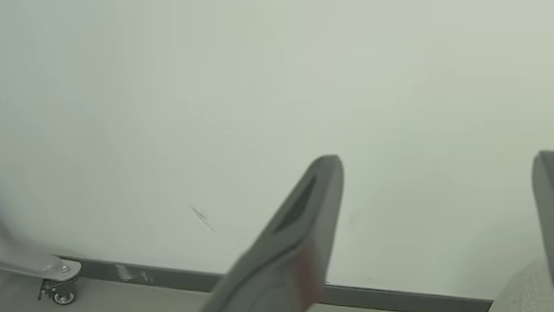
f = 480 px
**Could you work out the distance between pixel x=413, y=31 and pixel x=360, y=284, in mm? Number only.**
441

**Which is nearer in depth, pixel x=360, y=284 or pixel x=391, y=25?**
pixel x=391, y=25

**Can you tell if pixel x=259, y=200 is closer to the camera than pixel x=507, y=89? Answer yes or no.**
No.

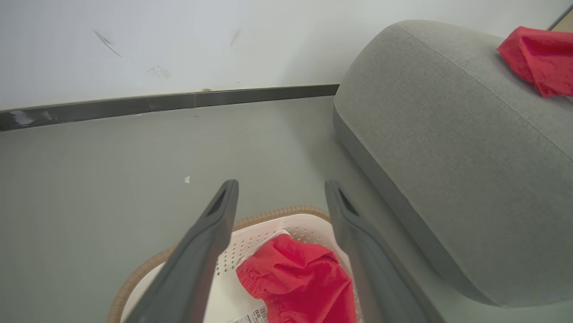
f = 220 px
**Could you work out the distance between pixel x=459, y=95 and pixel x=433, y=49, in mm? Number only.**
97

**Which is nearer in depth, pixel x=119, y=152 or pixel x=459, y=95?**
pixel x=459, y=95

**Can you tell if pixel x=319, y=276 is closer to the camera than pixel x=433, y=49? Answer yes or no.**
Yes.

